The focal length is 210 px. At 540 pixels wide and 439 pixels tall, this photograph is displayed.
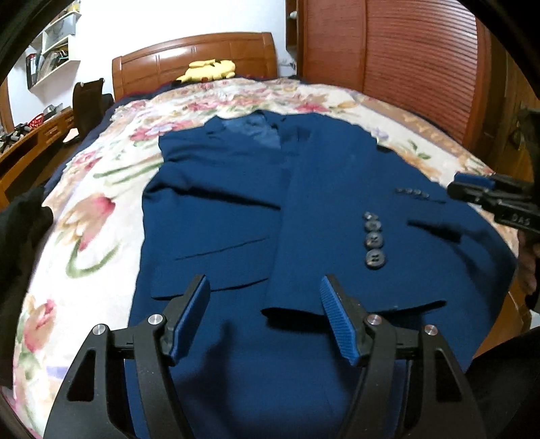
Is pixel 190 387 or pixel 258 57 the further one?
pixel 258 57

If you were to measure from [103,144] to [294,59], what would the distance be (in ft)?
5.550

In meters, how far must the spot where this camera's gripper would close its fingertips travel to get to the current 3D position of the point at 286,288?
0.021

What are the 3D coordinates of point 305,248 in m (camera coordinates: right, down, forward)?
(0.035, 0.018, 0.172)

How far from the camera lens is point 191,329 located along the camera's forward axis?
0.078 metres

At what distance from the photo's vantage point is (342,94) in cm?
66.7

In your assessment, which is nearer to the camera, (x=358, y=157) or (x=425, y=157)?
(x=358, y=157)

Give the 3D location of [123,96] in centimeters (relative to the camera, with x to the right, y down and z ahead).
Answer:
(-106.0, -98.0, 106.4)

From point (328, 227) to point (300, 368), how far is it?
0.127m

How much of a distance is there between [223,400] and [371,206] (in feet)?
0.764

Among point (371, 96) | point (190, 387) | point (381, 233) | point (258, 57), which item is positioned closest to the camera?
point (190, 387)

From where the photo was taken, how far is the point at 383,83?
68.5cm

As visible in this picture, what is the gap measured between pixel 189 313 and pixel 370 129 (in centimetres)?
58.9

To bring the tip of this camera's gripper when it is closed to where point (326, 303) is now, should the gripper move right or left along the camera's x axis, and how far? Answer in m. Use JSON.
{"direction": "right", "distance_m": 0.033}

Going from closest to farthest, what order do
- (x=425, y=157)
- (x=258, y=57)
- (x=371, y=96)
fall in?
(x=425, y=157) → (x=371, y=96) → (x=258, y=57)

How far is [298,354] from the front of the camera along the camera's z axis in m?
0.116

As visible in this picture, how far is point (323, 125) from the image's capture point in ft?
1.272

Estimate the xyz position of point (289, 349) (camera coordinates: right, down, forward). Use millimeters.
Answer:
(16, 79, 119)

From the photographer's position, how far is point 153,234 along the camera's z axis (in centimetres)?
19.8

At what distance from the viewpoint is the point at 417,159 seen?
1.184ft

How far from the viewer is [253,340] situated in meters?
0.124

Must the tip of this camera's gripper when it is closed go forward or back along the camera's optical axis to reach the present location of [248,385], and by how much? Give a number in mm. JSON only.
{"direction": "back", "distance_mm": 30}

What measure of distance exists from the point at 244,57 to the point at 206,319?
1.818m

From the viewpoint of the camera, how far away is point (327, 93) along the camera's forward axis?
2.306ft

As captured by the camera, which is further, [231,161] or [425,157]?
[425,157]

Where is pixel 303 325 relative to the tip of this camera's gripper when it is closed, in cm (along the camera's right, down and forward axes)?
(2.7, 3.3, 0.1)

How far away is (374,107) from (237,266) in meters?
0.736
